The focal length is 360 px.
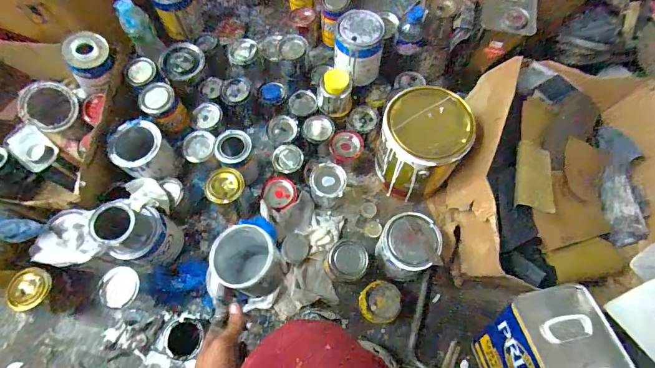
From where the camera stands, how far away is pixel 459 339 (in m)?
0.711

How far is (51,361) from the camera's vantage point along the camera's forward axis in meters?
0.715

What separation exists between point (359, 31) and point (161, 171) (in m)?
0.511

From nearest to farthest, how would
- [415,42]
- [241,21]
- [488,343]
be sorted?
[488,343] → [415,42] → [241,21]

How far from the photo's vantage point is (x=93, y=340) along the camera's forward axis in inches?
28.28

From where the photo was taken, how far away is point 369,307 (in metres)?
0.680

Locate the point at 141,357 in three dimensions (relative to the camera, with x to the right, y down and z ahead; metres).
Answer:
(-0.360, 0.335, 0.706)

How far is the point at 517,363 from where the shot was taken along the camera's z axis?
0.519 meters

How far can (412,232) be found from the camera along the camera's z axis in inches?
26.08

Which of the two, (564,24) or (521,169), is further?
(564,24)

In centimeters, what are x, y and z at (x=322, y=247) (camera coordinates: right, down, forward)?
(-1.1, 13.4, 77.3)

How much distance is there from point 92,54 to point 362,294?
716mm

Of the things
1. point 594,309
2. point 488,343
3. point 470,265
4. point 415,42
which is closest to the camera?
point 594,309

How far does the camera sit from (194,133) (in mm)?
809

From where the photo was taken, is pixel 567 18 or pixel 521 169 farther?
pixel 567 18

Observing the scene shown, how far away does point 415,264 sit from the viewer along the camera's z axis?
0.655 meters

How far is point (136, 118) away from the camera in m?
0.763

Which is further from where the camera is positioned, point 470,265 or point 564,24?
point 564,24

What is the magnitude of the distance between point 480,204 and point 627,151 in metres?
0.337

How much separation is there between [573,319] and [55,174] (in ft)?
2.893

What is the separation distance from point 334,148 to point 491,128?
315 mm

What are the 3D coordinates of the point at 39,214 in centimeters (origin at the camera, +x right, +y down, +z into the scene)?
(-58.1, 6.2, 73.7)

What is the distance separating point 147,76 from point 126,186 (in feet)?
0.809
